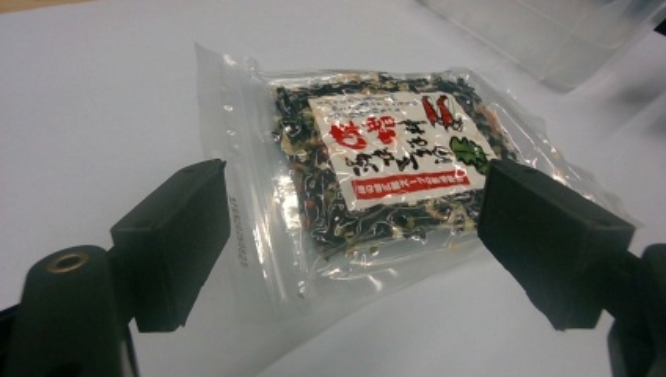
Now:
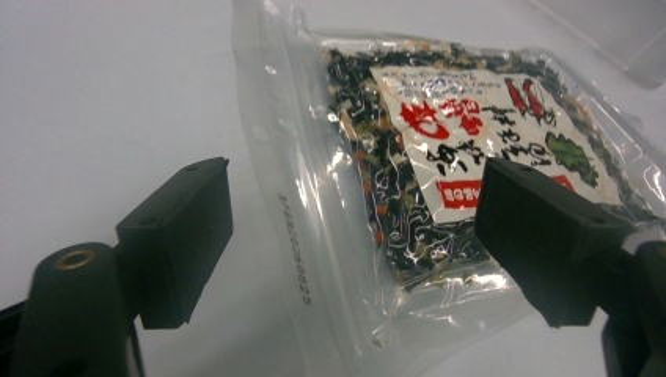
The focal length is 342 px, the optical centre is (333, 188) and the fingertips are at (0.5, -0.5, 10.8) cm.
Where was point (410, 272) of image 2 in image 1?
[329, 246]
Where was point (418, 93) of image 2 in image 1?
[346, 115]
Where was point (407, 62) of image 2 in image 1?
[339, 91]
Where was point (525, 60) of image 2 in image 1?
[445, 80]
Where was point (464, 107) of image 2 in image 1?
[382, 123]
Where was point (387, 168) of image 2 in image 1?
[314, 174]
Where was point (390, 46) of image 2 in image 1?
[326, 80]
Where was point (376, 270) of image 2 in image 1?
[301, 246]
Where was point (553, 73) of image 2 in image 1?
[470, 88]
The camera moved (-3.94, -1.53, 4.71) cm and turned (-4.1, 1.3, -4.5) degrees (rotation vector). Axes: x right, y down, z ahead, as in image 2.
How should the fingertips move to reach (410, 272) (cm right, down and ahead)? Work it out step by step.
In image 1: (329, 246)
Lens distortion: small
Without the rotation = (329, 246) rotated by (4.1, -1.3, 4.5) degrees = (318, 220)
Shift in x = 318 − 410 = -92 px
Pixels from centre = 318 − 333 = -15 px
Depth = (focal length × move right − pixels from centre × move ahead) ÷ shift = (342 × (-3.94) − (-15) × 4.71) ÷ (-92) = (-1347.48 − (-70.65)) ÷ (-92) = -1276.83 ÷ (-92) = 13.9 cm
Right of the camera = (x − centre x) × depth ÷ focal length = (410 − 333) × 13.9 ÷ 342 = 3.1 cm
Down from the camera = (y − centre y) × depth ÷ focal length = (272 − 188) × 13.9 ÷ 342 = 3.4 cm
Offset = (right, down, depth) − fingertips = (3.1, 3.4, 13.9) − (0.5, -0.5, 10.8) = (2.6, 3.9, 3.1) cm
Between the fingers? no
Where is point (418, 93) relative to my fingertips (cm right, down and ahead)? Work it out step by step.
In image 1: (346, 115)
Lens distortion: small
Without the rotation = (346, 115) rotated by (4.1, -1.3, 4.5) degrees = (345, 90)
Shift in x = 345 − 418 = -73 px
Pixels from centre = 345 − 333 = 12 px
Depth = (focal length × move right − pixels from centre × move ahead) ÷ shift = (342 × (-3.94) − 12 × 4.71) ÷ (-73) = (-1347.48 − 56.52) ÷ (-73) = -1404 ÷ (-73) = 19.2 cm
Right of the camera = (x − centre x) × depth ÷ focal length = (418 − 333) × 19.2 ÷ 342 = 4.8 cm
Down from the camera = (y − centre y) × depth ÷ focal length = (93 − 188) × 19.2 ÷ 342 = -5.3 cm
Offset = (right, down, depth) − fingertips = (4.8, -5.3, 19.2) − (0.5, -0.5, 10.8) = (4.3, -4.8, 8.4) cm
Between the fingers? no
